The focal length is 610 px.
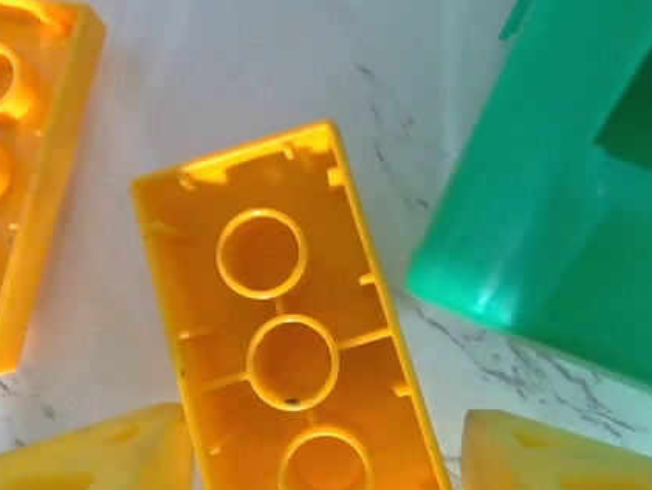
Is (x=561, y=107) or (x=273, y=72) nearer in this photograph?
(x=561, y=107)

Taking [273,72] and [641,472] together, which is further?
[273,72]

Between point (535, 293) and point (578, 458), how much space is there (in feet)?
0.070

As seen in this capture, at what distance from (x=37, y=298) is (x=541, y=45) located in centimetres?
9.5

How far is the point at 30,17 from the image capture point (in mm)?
106

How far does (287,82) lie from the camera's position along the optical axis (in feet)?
0.370

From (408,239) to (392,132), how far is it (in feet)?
0.065

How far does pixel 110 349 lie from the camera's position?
10.8cm

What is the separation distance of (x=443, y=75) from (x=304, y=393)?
63 mm

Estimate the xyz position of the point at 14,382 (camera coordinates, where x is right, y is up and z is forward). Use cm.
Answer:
(-5.5, -2.4, 10.9)

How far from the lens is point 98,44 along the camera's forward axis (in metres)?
0.108

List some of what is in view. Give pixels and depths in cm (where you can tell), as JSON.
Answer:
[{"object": "orange-yellow plastic brick", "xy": [287, 323], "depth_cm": 8.1}, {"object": "green rectangular plastic bin", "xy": [604, 123]}]

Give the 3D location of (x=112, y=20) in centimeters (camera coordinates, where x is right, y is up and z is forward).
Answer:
(-4.2, 4.4, 11.6)

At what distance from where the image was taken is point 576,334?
73mm

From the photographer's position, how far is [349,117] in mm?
111

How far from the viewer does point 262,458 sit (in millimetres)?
88

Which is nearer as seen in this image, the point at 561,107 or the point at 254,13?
the point at 561,107

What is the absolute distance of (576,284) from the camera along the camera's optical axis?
0.069m
